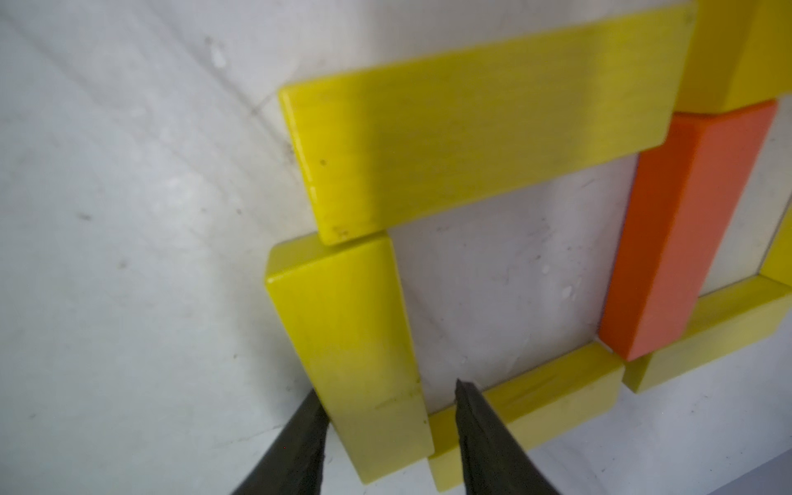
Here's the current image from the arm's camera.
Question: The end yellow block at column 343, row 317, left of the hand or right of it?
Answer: Left.

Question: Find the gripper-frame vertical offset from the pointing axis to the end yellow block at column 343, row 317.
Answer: 0.044 m up.

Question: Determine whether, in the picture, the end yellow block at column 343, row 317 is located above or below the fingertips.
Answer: Above.

